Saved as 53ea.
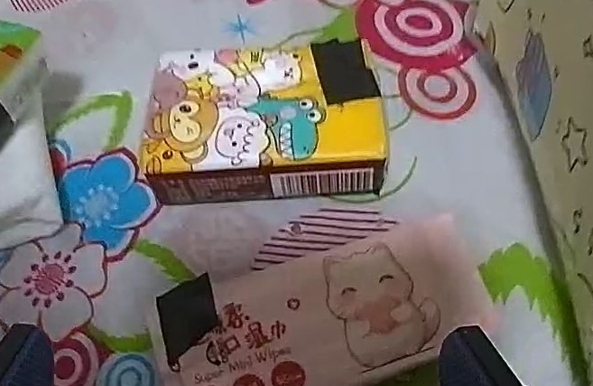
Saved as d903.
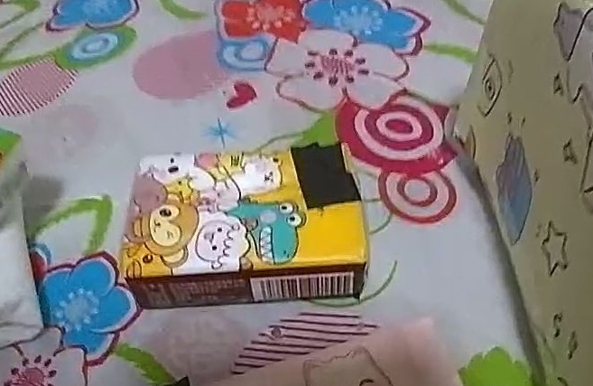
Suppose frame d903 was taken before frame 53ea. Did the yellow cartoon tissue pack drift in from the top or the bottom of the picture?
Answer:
the bottom
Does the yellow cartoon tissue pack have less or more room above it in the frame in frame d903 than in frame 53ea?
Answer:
more
